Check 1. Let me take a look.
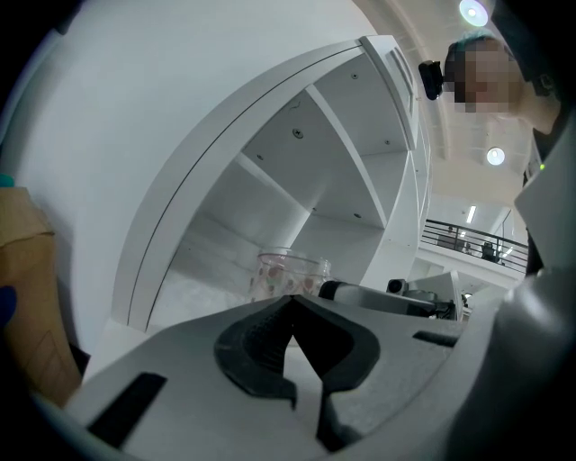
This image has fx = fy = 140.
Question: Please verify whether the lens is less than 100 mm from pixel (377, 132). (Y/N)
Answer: N.

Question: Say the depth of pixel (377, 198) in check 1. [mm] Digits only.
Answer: 188

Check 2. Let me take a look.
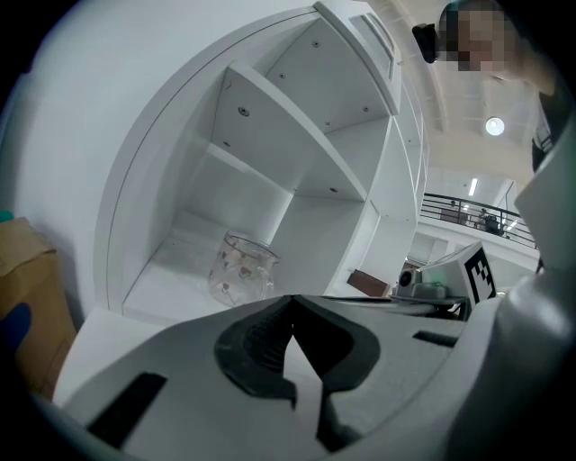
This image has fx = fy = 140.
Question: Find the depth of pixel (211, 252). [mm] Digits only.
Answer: 303

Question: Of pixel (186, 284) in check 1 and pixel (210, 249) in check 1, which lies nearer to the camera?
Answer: pixel (186, 284) in check 1

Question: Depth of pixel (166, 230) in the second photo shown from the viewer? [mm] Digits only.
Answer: 210

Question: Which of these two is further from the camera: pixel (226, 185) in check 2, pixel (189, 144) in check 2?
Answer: pixel (226, 185) in check 2

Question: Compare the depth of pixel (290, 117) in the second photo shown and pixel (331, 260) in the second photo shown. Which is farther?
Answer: pixel (331, 260) in the second photo shown

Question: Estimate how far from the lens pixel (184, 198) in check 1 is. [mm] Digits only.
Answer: 67

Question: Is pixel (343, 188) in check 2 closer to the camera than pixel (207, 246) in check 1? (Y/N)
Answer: Y.

